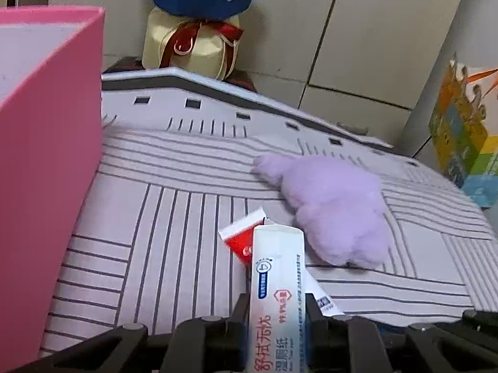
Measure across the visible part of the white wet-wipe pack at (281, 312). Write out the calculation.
Physical size ≈ 2.1 cm
Endpoints: (249, 312), (305, 312)
Size in the image = 305 − 249 = 56 px
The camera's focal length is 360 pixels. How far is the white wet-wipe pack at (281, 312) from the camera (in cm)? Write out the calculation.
Depth = focal length × physical size ÷ size in the image = 360 × 2.1 ÷ 56 = 13.5 cm
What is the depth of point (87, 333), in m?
0.15
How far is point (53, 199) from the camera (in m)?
0.15
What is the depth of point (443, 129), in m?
0.71
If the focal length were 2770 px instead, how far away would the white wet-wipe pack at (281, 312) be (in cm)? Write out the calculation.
Depth = focal length × physical size ÷ size in the image = 2770 × 2.1 ÷ 56 = 103.9 cm
